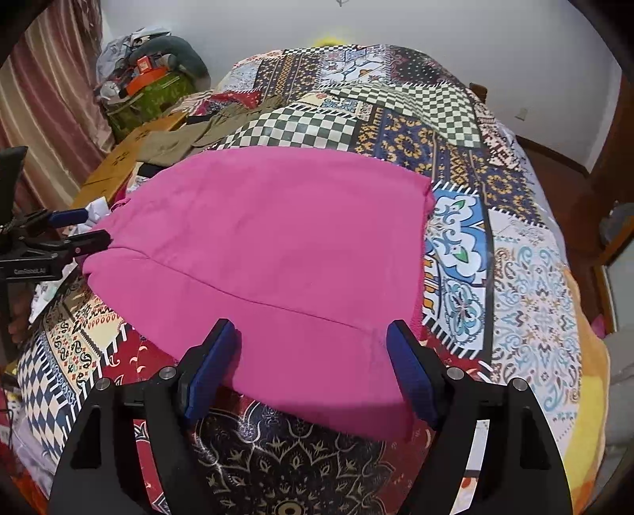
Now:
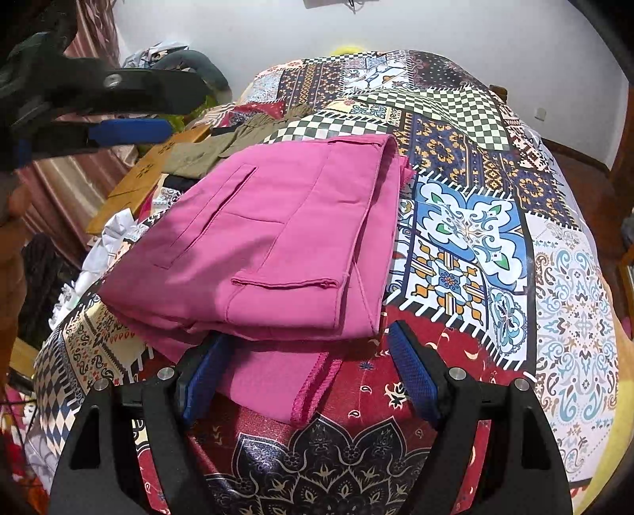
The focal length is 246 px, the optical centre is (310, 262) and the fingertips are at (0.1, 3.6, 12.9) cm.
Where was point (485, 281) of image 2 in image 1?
[441, 273]
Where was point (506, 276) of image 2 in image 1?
[465, 268]
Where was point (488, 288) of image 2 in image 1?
[443, 280]
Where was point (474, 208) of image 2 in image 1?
[437, 202]
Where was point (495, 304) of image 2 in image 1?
[450, 294]
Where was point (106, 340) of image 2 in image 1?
[84, 327]
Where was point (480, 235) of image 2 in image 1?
[441, 229]
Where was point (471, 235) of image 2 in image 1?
[432, 228]
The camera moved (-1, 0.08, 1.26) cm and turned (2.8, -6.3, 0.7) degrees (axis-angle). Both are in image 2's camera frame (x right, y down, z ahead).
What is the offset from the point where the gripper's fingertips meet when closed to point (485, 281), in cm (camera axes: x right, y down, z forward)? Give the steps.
In image 1: (441, 273)
Lens distortion: too large to triangulate
Estimated depth: about 15.9 cm
Right of the camera: about 13.9 cm
Down from the camera: about 1.5 cm
Offset = (right, down, depth) - fingertips = (13.9, 1.5, 15.9) - (0.1, 3.6, 12.9) = (13.8, -2.1, 3.0) cm
Between the fingers? no
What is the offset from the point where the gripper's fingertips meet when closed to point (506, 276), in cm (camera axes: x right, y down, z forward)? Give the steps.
In image 1: (465, 268)
Lens distortion: too large to triangulate
Estimated depth: about 17.3 cm
Right of the camera: about 18.1 cm
Down from the camera: about 1.3 cm
Offset = (right, down, depth) - fingertips = (18.1, 1.3, 17.3) - (0.1, 3.6, 12.9) = (18.0, -2.3, 4.4) cm
Between the fingers? no
